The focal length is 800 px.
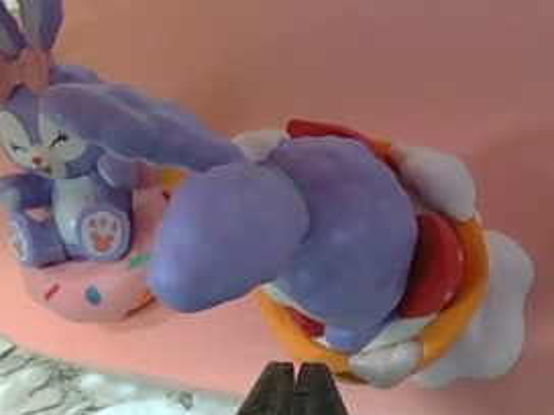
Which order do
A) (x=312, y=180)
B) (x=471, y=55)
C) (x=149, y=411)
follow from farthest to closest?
(x=149, y=411), (x=471, y=55), (x=312, y=180)

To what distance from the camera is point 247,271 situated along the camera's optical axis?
0.100 metres

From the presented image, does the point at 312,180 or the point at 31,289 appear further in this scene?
the point at 31,289

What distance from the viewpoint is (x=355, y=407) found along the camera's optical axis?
0.619 ft

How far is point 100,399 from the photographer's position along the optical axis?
265mm

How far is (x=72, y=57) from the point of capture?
29.9 cm

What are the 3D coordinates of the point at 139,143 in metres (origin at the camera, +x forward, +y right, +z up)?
(0.108, -0.018, 0.008)

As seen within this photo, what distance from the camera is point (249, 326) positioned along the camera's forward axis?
0.698ft

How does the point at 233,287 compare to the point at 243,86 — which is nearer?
the point at 233,287

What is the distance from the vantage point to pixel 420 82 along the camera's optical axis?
22.2 cm

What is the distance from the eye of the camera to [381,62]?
0.232 m

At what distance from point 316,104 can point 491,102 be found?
5.2 cm

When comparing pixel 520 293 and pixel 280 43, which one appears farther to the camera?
pixel 280 43

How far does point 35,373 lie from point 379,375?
0.179 metres

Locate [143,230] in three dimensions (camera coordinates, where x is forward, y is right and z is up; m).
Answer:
(0.218, -0.036, -0.007)

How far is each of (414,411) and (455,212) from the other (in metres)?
0.061

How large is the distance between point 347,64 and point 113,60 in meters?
0.093

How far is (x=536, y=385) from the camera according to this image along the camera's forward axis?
170 mm

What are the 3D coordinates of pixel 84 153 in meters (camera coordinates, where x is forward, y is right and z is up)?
(0.218, -0.051, 0.014)

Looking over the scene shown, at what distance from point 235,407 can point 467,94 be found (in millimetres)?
113

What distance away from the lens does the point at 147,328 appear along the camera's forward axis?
0.229m

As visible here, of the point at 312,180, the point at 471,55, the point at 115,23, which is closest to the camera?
the point at 312,180

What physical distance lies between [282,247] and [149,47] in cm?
19.2
